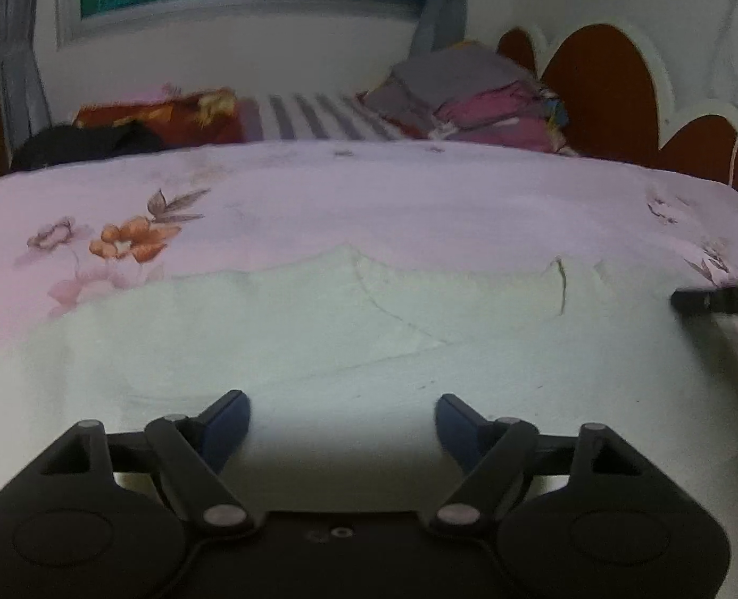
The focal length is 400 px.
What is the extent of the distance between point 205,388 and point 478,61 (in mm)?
1565

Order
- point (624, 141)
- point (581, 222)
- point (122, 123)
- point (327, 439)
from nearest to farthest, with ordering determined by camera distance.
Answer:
point (327, 439) < point (581, 222) < point (122, 123) < point (624, 141)

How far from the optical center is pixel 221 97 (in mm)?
1007

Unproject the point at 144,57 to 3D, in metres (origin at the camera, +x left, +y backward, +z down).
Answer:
(0.911, -1.207, -1.027)

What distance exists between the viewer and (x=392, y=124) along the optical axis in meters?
1.283

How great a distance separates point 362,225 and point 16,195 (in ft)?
1.003

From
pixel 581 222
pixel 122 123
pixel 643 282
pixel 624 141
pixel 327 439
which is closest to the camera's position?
pixel 327 439

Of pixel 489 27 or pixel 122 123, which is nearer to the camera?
pixel 122 123

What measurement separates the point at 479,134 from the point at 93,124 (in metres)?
1.216

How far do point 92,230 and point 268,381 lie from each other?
6.63 inches

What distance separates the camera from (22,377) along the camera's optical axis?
0.121m

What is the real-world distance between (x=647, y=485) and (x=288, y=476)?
0.107 metres

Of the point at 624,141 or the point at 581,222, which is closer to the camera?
the point at 581,222

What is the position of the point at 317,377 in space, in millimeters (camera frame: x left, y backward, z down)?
(20, -152, 31)

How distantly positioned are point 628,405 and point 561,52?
1.641 m

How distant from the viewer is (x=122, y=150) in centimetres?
72.2

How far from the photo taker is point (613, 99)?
3.494ft

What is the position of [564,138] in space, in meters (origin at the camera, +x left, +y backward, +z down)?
(-0.760, -1.291, -0.619)

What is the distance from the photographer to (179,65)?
1292mm

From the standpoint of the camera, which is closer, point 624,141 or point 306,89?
point 624,141

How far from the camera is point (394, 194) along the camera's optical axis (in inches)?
11.13

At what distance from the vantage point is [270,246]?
0.697ft

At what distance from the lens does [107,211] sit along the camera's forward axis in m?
0.224
